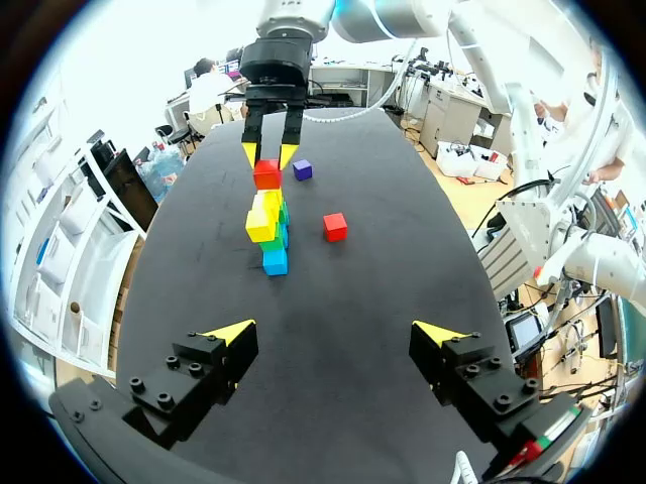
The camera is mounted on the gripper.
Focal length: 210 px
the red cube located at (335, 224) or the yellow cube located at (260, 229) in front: the yellow cube
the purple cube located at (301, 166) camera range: 413 millimeters
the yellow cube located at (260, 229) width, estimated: 37 millimeters
